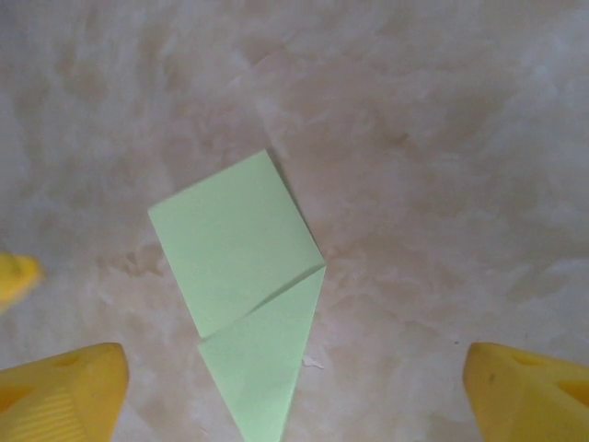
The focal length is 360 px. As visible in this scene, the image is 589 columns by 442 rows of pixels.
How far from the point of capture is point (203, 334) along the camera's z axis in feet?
0.862

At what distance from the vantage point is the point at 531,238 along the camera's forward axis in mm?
195

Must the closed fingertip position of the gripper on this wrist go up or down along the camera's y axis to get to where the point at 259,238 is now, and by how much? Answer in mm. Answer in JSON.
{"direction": "up", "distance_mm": 26}

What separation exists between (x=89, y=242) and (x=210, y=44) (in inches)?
8.28

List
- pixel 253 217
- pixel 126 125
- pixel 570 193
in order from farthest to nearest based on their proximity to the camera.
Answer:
1. pixel 126 125
2. pixel 253 217
3. pixel 570 193

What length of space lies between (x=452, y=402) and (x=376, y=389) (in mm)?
41

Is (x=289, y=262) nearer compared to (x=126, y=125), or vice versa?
(x=289, y=262)

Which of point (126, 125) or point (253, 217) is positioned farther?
point (126, 125)

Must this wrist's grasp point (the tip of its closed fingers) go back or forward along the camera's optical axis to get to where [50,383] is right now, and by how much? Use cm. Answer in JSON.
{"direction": "back", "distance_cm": 2.4}

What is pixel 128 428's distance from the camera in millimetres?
272

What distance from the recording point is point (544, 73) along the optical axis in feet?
0.688

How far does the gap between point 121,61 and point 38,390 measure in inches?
15.04

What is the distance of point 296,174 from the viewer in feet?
0.854

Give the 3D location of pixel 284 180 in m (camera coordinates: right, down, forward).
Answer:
(-0.007, -0.032, 0.263)

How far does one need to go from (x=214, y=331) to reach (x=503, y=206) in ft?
0.669

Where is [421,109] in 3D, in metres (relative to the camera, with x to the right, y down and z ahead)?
(0.083, -0.075, 0.234)

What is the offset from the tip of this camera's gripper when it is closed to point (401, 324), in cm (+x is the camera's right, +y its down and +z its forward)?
(6.2, 2.3, 11.9)

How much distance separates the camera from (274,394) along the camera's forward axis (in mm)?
233

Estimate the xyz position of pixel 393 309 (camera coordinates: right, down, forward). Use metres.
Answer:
(0.059, 0.051, 0.216)

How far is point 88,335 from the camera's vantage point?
0.307 m

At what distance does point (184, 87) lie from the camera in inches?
12.74

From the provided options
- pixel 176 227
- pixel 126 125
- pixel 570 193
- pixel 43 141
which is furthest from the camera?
pixel 43 141

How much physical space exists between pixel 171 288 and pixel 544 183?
0.851 feet

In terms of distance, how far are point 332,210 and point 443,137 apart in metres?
0.083

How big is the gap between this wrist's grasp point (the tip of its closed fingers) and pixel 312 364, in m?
0.145

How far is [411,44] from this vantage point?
0.806ft

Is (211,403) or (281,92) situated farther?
(281,92)
